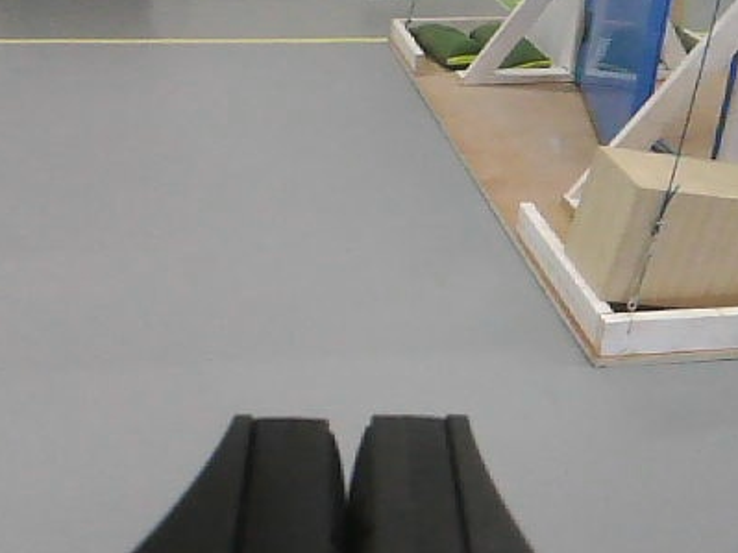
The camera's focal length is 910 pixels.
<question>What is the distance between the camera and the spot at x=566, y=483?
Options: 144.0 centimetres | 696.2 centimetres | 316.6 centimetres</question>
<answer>144.0 centimetres</answer>
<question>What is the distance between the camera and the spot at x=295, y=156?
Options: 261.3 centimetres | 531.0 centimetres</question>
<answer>261.3 centimetres</answer>
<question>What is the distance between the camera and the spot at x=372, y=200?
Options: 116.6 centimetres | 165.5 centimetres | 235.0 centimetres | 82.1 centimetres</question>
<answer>235.0 centimetres</answer>
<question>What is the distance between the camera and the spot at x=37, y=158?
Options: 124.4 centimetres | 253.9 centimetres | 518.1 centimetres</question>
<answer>253.9 centimetres</answer>
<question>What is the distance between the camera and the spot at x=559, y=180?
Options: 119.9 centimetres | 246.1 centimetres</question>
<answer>246.1 centimetres</answer>
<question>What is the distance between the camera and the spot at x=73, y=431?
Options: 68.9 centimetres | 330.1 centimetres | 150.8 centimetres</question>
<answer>150.8 centimetres</answer>
